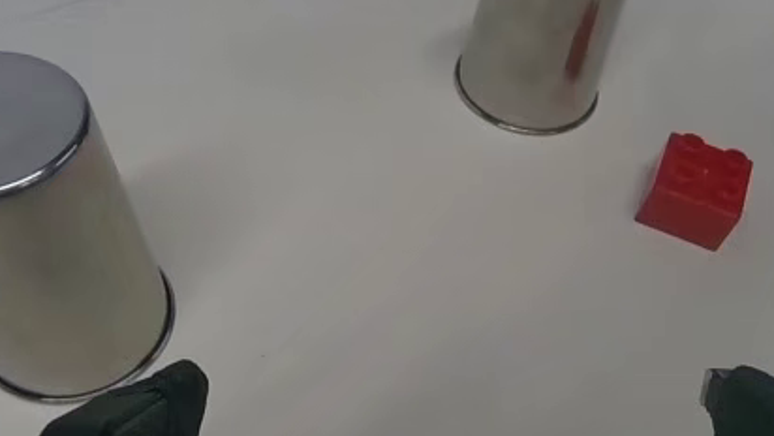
Measured from the camera, the block is 10.2 in away.
The estimated width of the block is 1.3 in.
